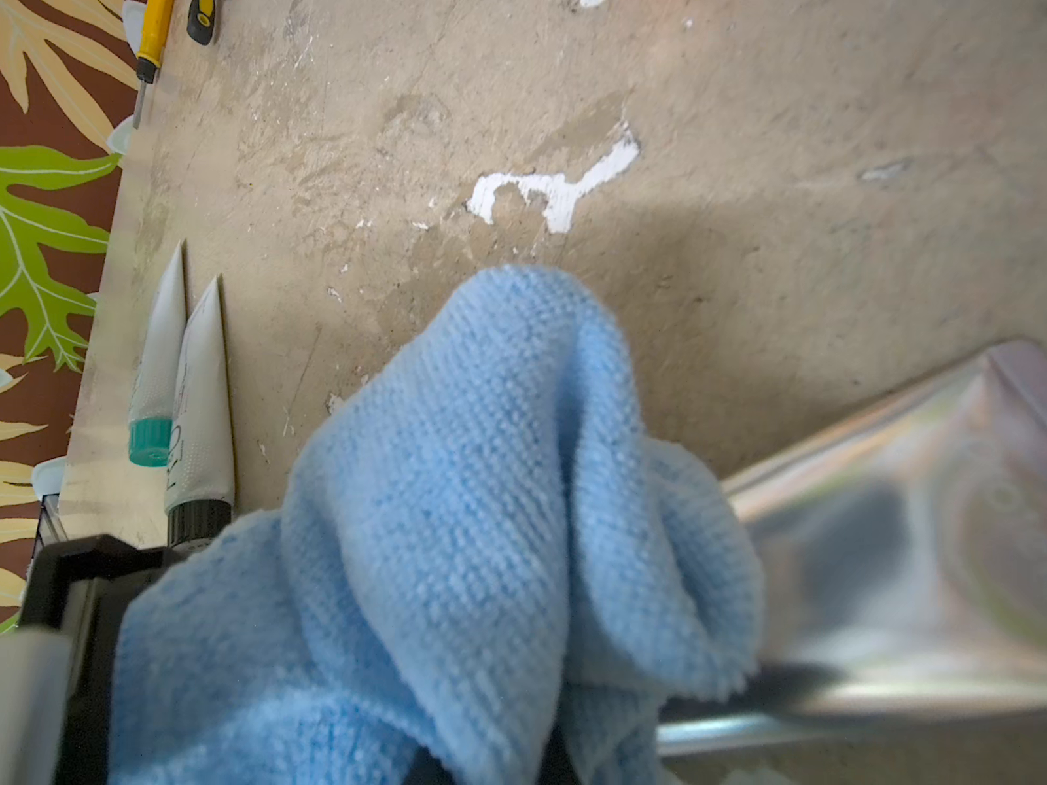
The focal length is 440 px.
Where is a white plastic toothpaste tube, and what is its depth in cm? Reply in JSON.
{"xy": [150, 415], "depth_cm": 27.2}
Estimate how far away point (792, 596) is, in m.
0.094
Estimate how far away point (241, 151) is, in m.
0.295
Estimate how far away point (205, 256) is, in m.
0.313
